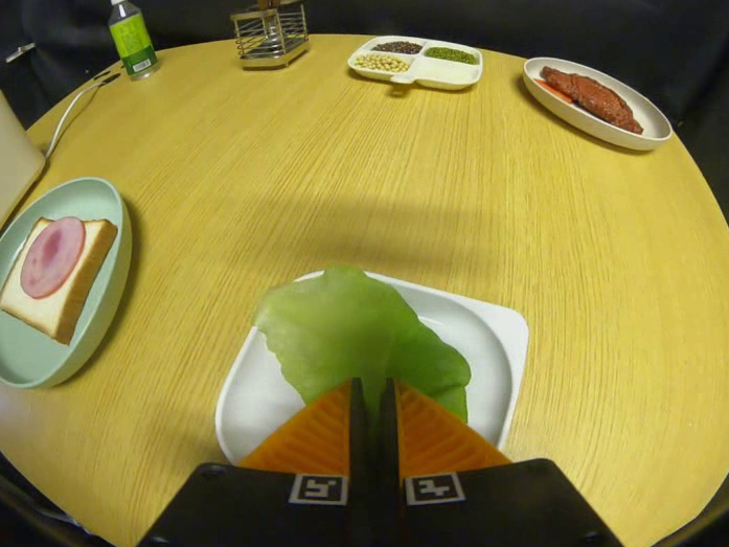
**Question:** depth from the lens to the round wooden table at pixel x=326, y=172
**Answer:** about 0.267 metres

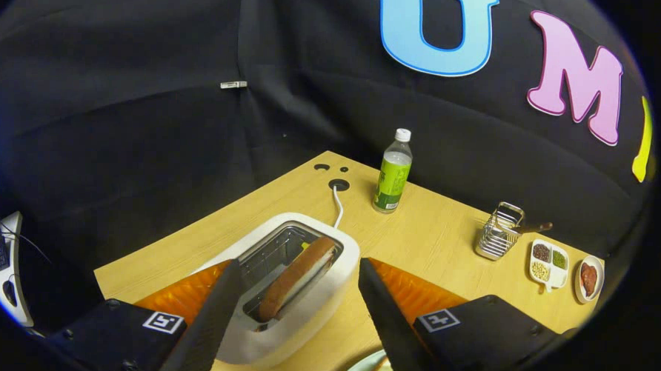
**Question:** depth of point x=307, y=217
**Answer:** about 0.289 metres

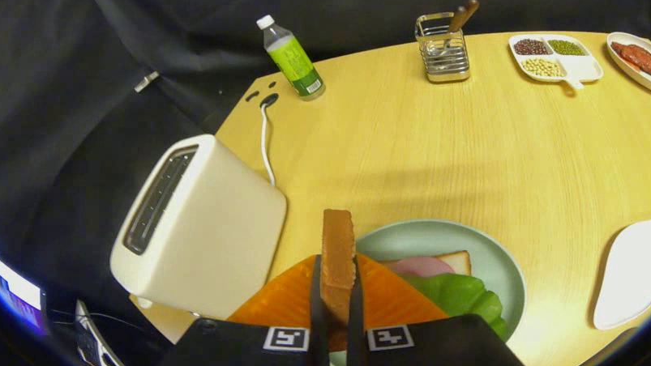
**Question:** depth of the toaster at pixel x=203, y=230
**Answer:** about 0.240 metres

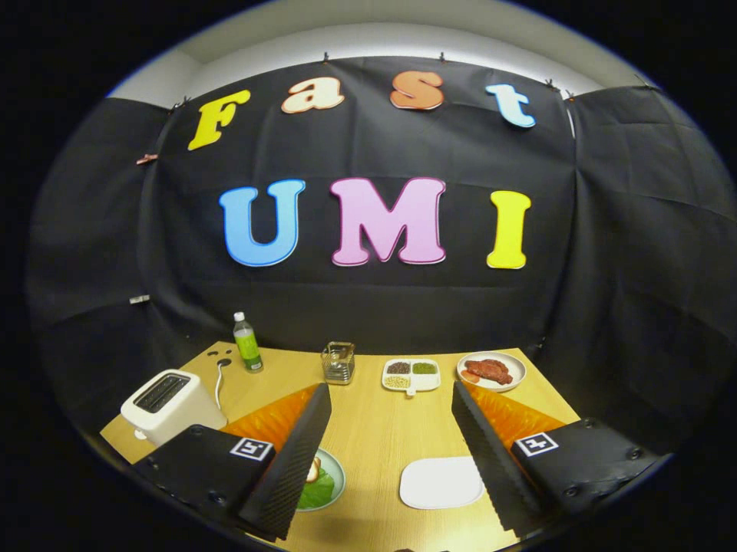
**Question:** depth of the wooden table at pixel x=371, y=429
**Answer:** about 0.451 metres

